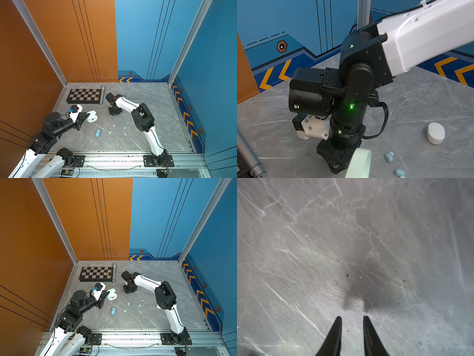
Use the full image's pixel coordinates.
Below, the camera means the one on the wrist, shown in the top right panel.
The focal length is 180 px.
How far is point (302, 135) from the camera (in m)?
0.39
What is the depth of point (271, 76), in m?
0.70
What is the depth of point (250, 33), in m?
0.58
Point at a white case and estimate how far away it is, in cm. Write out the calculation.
Pixel: (435, 133)
Edge pixels: (435, 122), (435, 144)
Apparent span = 144 - 122 = 22 px
True span ≈ 6.0 cm
Depth = focal length * true span / apparent span = 180 * 6.0 / 22 = 49.1 cm
